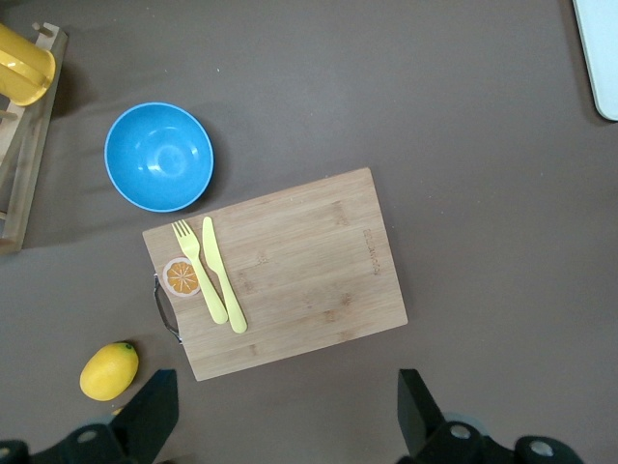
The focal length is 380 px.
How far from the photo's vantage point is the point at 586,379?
0.587 metres

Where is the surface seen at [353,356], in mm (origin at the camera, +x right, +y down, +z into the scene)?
(64, 183, 569)

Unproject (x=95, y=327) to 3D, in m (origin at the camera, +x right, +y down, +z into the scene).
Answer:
(-0.321, 0.135, 0.550)

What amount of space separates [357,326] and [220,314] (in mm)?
199

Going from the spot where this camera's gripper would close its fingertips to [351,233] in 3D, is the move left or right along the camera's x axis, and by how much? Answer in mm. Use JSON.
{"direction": "right", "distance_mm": 65}

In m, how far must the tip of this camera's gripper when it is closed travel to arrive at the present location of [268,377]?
0.438

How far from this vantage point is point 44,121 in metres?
0.494

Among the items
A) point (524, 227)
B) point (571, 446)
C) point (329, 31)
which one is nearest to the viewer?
point (329, 31)

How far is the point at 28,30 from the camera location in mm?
488

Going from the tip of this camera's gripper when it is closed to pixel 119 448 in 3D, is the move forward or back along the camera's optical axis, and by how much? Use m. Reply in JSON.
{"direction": "back", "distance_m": 0.065}

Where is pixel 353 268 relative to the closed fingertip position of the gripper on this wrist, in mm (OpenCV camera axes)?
(70, -16, 370)

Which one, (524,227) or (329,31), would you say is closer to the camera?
(329,31)

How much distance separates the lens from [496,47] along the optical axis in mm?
507

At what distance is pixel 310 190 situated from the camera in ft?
1.691

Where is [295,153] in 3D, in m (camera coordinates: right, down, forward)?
(-0.022, -0.115, 0.521)

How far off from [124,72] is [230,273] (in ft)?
1.004

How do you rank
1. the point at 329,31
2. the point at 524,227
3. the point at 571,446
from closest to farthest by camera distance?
1. the point at 329,31
2. the point at 524,227
3. the point at 571,446

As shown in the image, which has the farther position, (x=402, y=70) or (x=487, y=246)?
(x=487, y=246)

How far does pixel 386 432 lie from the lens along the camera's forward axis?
59.1 centimetres

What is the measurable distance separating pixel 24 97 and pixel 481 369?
0.724m

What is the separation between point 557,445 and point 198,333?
51.1cm

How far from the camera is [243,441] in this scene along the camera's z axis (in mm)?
586

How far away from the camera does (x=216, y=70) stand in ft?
1.643

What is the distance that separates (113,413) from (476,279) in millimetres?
585

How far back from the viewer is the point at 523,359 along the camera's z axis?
57.8 centimetres

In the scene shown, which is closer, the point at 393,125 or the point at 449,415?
the point at 393,125

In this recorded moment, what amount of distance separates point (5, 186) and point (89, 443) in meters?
0.552
